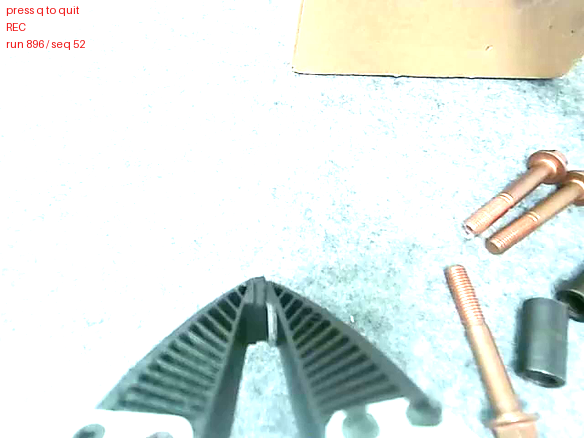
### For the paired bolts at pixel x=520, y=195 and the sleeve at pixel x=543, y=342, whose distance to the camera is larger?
the paired bolts

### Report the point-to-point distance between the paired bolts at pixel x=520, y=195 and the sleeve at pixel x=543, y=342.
3.1 inches

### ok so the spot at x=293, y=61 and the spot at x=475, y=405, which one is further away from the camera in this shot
the spot at x=293, y=61

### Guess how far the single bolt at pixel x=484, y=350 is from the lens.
6.8 inches

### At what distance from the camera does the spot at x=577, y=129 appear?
10.3 inches

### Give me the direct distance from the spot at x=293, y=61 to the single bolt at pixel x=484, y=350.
7.2 inches

